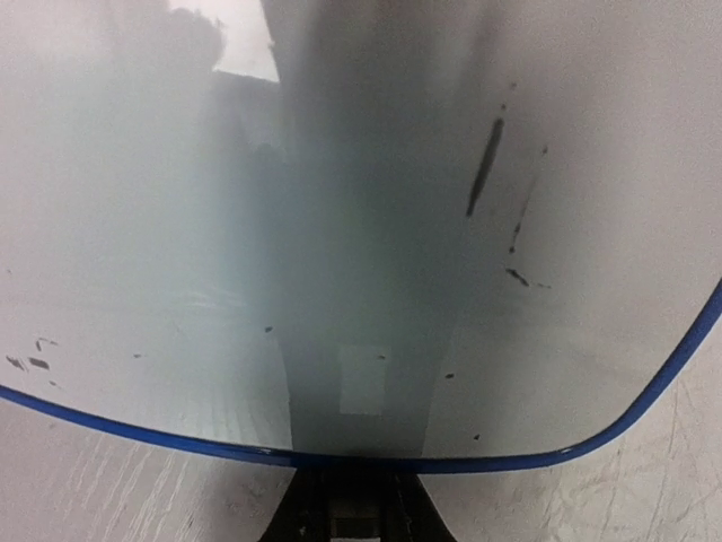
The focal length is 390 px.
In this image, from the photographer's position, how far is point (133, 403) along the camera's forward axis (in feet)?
0.299

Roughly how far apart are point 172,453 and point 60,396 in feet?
0.131

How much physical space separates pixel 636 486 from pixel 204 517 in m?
0.146

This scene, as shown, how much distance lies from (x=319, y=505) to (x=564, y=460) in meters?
0.078

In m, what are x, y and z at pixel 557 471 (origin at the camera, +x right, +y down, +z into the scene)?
(0.065, 0.064, 0.101)

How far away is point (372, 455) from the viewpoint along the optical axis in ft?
0.306

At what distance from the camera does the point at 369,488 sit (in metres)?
0.080

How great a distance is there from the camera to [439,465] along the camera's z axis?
0.098 meters

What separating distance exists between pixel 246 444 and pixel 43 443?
0.074 meters

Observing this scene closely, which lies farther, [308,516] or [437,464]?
[437,464]

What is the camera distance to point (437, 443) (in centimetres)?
9.4

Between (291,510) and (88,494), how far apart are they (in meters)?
0.076

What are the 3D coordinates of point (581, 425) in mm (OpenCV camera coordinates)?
(69, 47, 98)

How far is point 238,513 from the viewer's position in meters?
0.092

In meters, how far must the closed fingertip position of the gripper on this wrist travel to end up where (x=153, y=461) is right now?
0.061

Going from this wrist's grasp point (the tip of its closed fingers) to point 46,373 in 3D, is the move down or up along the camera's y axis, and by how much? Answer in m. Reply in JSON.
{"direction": "up", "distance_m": 0.021}

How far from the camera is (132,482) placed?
0.299ft

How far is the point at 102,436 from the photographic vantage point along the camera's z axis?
94 mm

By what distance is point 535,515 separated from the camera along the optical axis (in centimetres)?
9.6

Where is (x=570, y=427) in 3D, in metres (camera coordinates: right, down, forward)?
(0.065, 0.047, 0.098)

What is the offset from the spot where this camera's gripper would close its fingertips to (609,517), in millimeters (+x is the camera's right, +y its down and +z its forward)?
(87, 34, 2)

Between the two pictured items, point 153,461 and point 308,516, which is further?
point 153,461

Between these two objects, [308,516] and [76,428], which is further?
[76,428]

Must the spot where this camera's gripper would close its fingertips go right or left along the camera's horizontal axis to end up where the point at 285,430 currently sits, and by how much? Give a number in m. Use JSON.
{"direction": "left", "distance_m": 0.019}

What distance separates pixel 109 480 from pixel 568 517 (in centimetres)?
14.5
